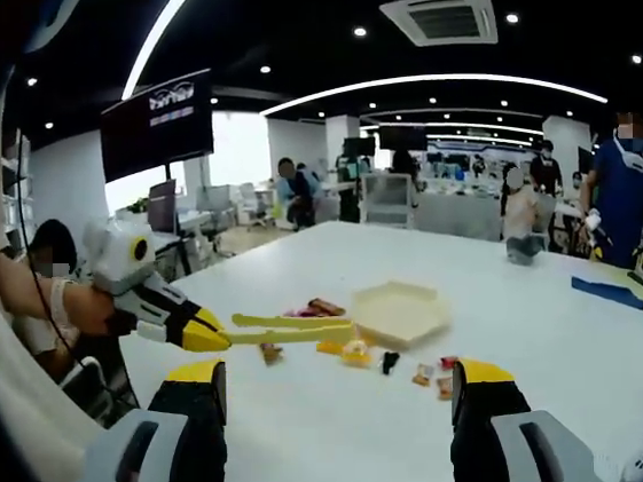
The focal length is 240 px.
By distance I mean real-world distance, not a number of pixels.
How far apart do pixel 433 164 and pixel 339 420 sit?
19.187 feet

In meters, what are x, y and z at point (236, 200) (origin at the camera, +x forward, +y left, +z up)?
(4.852, 1.788, 0.849)

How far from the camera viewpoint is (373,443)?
218mm

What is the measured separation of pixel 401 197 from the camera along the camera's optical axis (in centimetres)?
201.7

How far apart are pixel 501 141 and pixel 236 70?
20.025ft

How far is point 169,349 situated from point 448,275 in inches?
29.34

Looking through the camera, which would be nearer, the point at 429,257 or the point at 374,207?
the point at 429,257

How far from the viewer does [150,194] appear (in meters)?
0.963

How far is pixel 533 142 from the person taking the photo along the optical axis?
4.045 m

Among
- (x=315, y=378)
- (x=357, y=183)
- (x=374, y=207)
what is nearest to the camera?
(x=315, y=378)

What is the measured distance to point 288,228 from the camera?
435.2cm

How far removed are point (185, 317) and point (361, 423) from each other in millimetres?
255

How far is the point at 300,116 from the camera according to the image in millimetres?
5945

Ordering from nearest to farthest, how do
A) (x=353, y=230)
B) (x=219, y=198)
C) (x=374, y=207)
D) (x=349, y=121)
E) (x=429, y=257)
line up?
(x=429, y=257) → (x=353, y=230) → (x=374, y=207) → (x=219, y=198) → (x=349, y=121)

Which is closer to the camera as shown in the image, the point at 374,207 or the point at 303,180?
the point at 374,207

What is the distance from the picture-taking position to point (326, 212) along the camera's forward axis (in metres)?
2.896

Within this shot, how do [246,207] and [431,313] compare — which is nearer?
[431,313]

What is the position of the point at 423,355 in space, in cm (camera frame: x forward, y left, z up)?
(36.1, -17.5, -19.9)

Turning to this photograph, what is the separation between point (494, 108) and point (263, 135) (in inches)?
217.18

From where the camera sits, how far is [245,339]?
0.214 m

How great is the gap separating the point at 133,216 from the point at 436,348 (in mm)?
2875

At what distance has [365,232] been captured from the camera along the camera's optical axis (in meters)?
1.112

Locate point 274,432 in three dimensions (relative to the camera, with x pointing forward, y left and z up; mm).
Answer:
(245, 68, -253)
